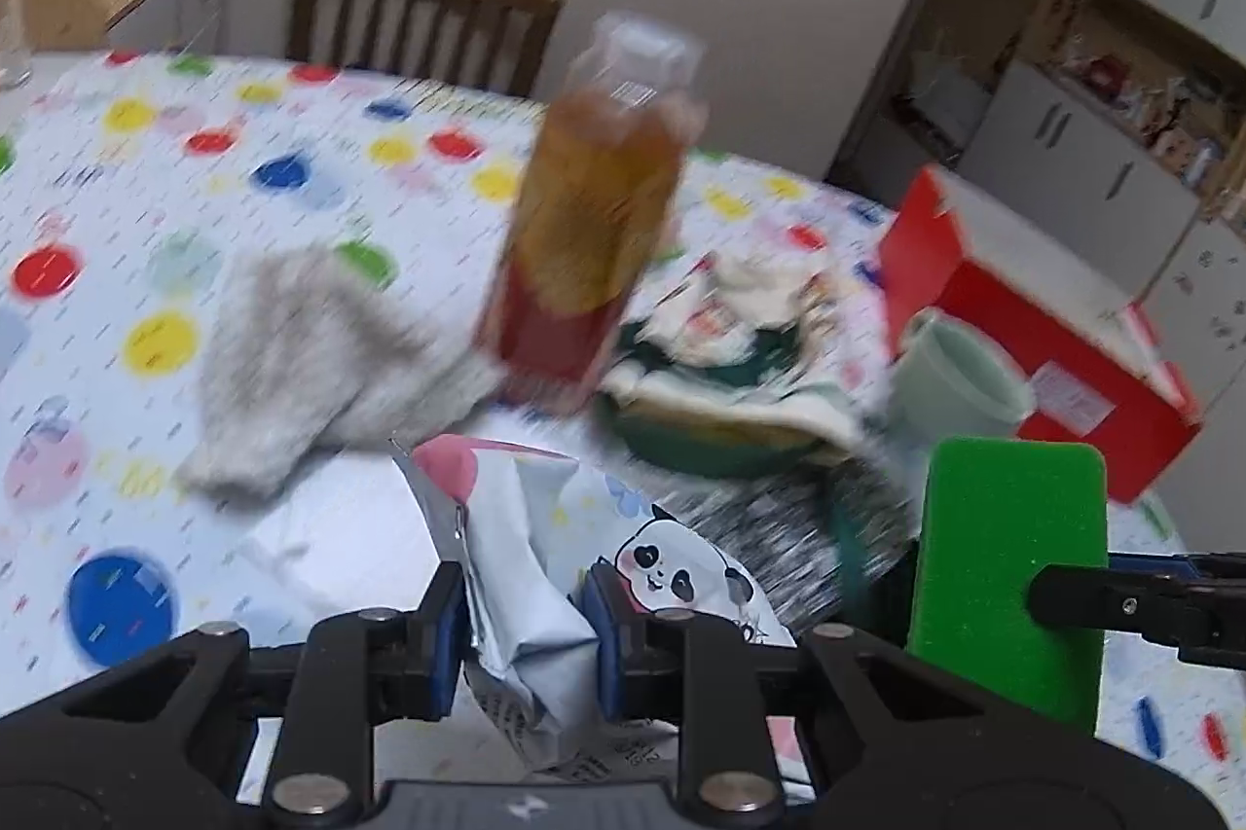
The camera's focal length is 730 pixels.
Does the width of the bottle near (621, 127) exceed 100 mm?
nope

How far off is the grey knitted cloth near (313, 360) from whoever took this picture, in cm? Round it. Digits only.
29

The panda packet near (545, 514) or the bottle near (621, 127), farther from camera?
bottle

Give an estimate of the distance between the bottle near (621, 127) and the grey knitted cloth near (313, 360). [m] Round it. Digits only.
0.15

